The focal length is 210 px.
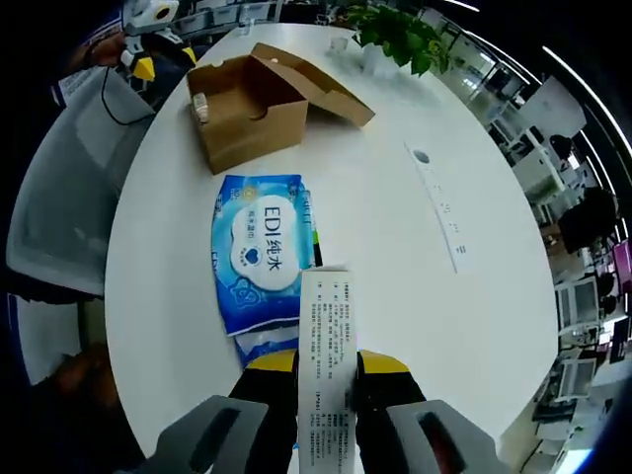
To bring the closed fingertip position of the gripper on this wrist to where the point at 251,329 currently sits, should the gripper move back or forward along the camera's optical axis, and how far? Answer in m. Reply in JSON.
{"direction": "forward", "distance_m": 0.056}

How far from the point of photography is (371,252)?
28.0 centimetres

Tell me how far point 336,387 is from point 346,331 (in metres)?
0.03

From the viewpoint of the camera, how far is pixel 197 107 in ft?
0.90

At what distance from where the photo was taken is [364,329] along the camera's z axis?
244 millimetres

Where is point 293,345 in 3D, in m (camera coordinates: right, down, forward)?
(-0.029, 0.083, 0.175)

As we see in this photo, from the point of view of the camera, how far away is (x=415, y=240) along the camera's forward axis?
303mm

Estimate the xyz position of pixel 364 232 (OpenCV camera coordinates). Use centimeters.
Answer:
(5.5, -2.9, 28.8)

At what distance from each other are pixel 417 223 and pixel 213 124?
1.074ft

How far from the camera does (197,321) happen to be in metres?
0.20

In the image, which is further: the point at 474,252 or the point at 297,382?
the point at 474,252

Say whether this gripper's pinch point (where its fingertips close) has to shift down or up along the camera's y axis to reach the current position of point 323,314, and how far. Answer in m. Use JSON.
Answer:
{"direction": "up", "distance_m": 0.027}

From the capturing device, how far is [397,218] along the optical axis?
1.013ft

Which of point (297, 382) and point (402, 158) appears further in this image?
point (402, 158)

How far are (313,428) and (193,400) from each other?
8.13 inches

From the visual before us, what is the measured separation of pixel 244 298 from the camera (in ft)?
0.65

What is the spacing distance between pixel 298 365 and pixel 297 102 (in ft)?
0.97

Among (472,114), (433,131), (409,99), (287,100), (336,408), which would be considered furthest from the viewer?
(472,114)

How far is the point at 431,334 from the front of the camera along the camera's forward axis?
0.853ft

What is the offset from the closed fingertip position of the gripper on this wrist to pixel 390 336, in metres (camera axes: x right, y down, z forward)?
(0.073, 0.052, 0.120)

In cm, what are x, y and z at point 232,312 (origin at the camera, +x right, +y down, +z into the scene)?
(-9.3, 5.9, 18.8)

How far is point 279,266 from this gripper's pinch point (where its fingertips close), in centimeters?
11.2

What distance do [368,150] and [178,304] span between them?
0.39 metres

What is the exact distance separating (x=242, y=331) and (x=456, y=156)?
0.59 metres

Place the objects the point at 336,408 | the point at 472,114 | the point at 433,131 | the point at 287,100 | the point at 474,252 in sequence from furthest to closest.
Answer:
the point at 472,114 > the point at 433,131 > the point at 474,252 > the point at 287,100 > the point at 336,408

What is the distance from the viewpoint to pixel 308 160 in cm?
31.0
